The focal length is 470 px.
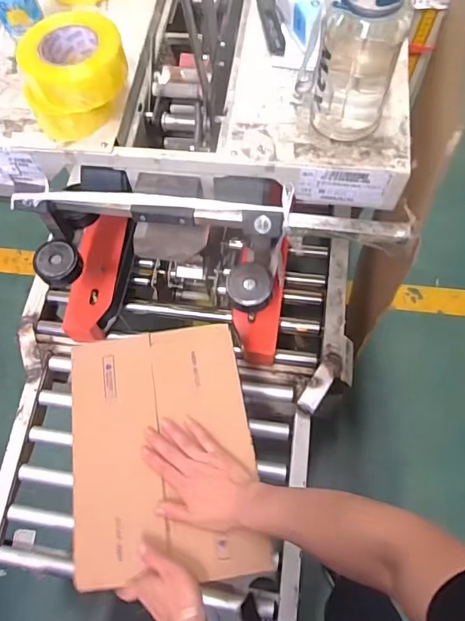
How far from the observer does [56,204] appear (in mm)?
698

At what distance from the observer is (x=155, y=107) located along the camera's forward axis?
75.9 centimetres

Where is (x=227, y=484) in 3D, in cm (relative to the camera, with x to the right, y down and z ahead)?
(-0.7, 21.6, 58.4)

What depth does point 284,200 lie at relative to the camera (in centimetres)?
65.2

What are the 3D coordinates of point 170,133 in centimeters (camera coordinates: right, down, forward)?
(-10.7, -30.2, 79.1)

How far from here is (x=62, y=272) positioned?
0.766m

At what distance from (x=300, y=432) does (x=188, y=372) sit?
33.2 centimetres

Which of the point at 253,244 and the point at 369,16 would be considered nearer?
the point at 369,16

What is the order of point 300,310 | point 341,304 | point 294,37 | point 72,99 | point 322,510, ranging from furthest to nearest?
point 300,310, point 341,304, point 294,37, point 72,99, point 322,510

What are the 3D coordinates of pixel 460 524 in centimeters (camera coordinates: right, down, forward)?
(62.9, 59.1, 132.9)

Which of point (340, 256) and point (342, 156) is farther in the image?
point (340, 256)

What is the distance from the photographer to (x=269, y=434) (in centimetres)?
95.0

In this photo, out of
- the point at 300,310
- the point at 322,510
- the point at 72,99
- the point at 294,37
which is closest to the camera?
the point at 322,510

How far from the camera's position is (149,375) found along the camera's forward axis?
679 mm

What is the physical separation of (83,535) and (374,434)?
990 millimetres

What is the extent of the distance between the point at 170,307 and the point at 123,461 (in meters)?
0.435

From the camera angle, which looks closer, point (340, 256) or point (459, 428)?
point (340, 256)

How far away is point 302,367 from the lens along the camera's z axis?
0.948m

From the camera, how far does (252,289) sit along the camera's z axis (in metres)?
0.738

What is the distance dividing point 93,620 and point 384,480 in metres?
0.866

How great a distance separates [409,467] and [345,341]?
0.610 m

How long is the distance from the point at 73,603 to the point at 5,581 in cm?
20.0

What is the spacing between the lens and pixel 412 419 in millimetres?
1414
